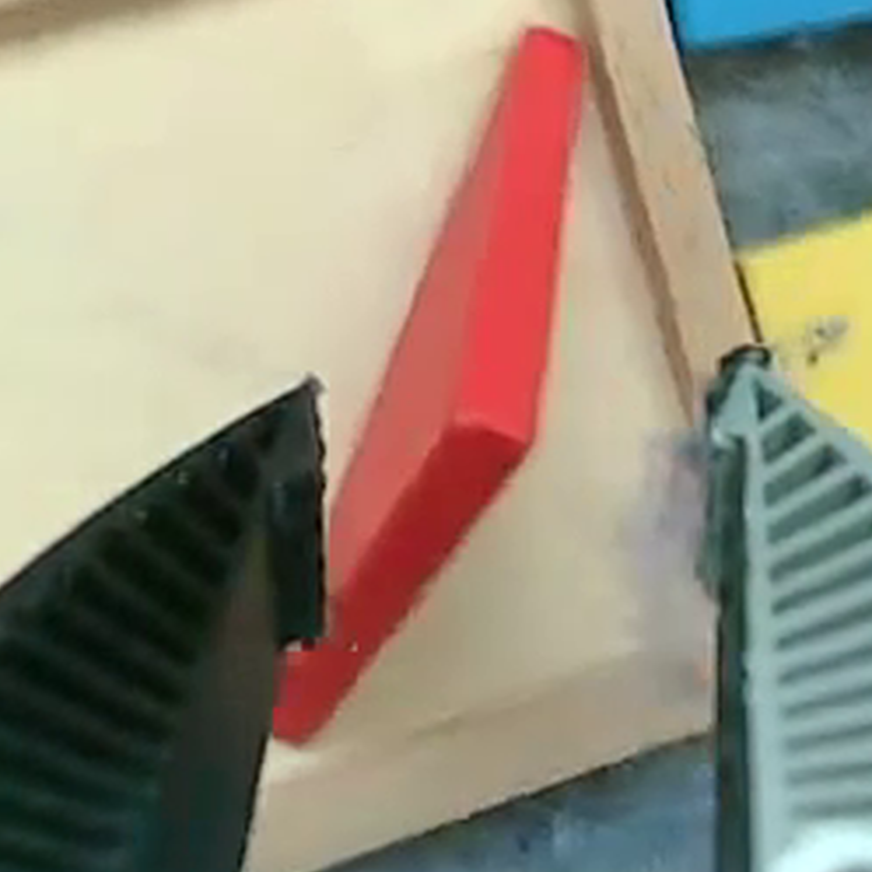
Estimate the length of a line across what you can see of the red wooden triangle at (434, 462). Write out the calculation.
Actual span ≈ 8.1 cm
Endpoints: (331, 719), (584, 92)
Span in pixels = √((584 − 331)² + (719 − 92)²) = 676 px
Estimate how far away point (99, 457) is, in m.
0.191
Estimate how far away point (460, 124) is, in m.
0.198
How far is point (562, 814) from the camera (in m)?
0.200
